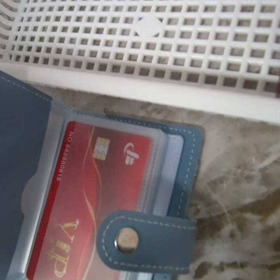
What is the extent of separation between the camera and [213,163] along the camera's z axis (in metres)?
0.136

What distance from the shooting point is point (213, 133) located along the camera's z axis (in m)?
0.139

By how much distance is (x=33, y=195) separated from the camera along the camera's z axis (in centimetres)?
15.4

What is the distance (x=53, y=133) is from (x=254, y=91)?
10.9 cm

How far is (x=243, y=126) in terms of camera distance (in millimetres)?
134

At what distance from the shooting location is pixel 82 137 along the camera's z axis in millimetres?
155

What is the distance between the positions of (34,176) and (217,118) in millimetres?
103

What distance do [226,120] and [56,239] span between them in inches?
4.26

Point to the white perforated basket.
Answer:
(171, 98)

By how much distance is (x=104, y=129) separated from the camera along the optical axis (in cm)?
15.0

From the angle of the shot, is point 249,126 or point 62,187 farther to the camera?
point 62,187

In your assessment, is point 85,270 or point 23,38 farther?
point 23,38

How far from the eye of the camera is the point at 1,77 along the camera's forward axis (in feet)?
0.401

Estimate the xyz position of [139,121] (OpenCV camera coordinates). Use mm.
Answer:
(-1, -9, 151)

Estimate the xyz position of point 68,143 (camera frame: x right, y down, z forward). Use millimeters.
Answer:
(-42, 2, 158)

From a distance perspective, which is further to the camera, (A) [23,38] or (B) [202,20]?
(A) [23,38]

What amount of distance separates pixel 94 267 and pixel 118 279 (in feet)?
0.047

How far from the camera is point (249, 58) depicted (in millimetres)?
137
